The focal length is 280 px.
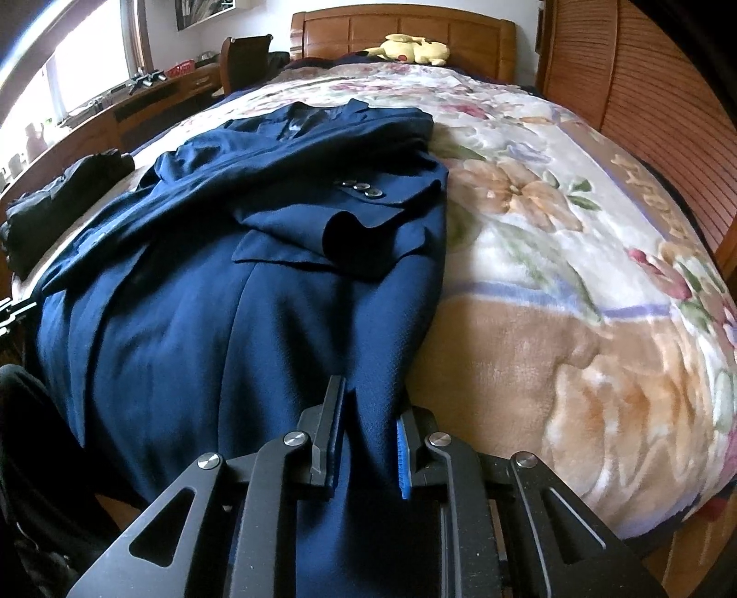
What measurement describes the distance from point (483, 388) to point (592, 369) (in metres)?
0.069

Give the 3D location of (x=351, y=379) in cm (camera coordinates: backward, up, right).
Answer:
(-11.6, -2.7, -0.6)

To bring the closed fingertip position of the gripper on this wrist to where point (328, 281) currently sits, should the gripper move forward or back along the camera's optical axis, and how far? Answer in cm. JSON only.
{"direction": "forward", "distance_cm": 2.1}

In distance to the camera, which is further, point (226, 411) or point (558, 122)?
point (558, 122)

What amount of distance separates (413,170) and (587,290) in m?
0.185

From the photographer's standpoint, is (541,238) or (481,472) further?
(541,238)

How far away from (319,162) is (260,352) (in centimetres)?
17.7

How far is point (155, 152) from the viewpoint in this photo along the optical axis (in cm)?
47.2

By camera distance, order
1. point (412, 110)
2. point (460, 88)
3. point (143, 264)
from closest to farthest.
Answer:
point (143, 264) < point (412, 110) < point (460, 88)

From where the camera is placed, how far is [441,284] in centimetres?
14.9

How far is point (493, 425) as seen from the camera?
0.106 meters

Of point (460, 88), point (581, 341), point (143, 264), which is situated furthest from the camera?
point (460, 88)

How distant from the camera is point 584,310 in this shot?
0.146m

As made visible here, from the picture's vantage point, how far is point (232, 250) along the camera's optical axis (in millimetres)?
170

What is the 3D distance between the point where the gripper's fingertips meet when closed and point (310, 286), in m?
0.062

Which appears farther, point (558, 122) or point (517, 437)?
point (558, 122)

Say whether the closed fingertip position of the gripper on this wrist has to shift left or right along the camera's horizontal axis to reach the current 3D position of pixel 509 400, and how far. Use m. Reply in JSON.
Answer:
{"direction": "right", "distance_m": 0.063}

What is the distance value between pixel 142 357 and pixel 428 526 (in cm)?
16.0

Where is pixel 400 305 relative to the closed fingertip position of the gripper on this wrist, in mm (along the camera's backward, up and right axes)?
(-2, 40, 15)

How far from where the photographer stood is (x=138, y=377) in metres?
0.114

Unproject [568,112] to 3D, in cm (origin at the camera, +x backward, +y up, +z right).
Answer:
(-44.9, 52.2, 52.3)

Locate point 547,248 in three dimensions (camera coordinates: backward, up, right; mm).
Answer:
(-193, 53, 148)

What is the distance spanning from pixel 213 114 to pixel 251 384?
3.199 feet

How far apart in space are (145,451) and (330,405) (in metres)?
0.100

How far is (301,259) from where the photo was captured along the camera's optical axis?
6.16 inches

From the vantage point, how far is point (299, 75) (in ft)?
3.407

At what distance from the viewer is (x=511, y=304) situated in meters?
0.146
